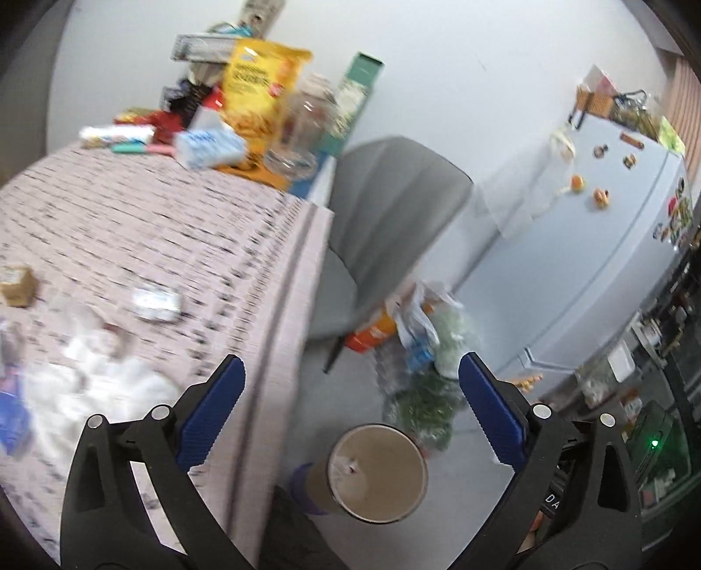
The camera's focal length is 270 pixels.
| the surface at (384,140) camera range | 820 millimetres. |
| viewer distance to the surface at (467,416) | 959 millimetres. |
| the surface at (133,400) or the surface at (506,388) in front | The surface at (506,388). |
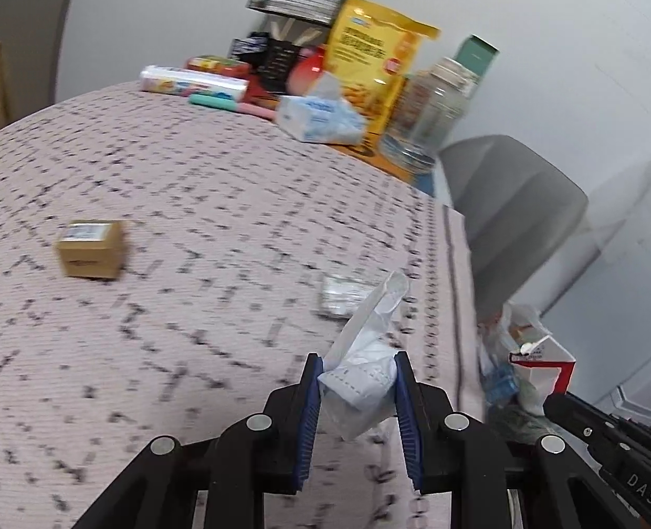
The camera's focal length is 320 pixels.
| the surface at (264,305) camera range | 225 millimetres. |
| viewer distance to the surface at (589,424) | 117 millimetres. |
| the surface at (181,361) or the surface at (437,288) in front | The surface at (181,361). |
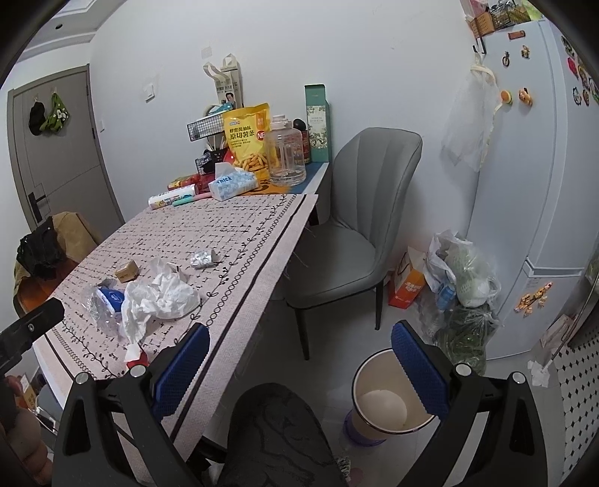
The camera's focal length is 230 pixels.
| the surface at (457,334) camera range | 726 millimetres. |
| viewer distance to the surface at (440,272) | 860 millimetres. |
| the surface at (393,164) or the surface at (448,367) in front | The surface at (448,367). |
